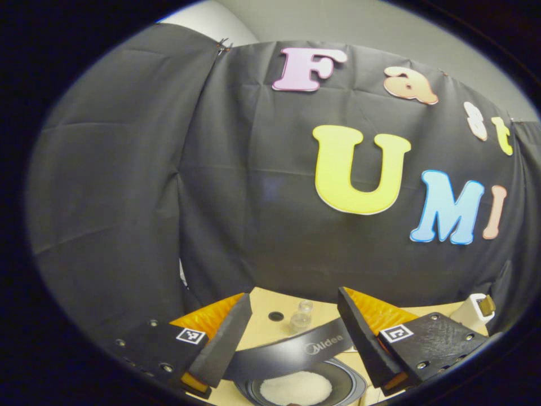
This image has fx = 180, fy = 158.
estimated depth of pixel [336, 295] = 0.629 m
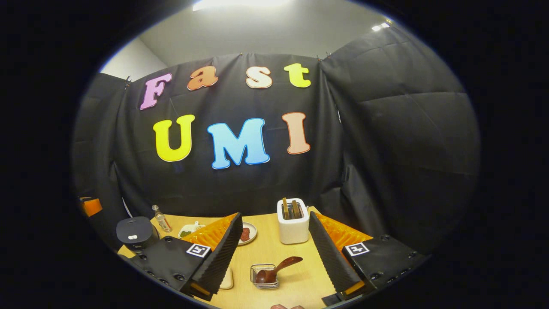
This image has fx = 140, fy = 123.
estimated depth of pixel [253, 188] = 0.853 m
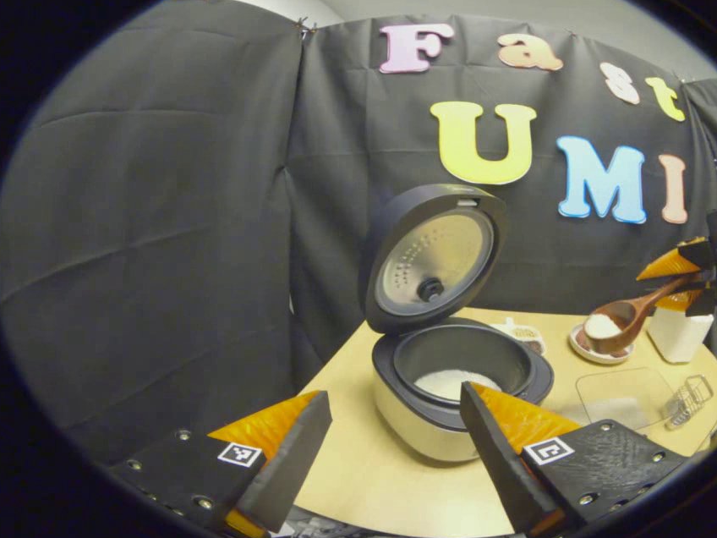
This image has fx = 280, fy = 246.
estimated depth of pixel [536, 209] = 0.709 m
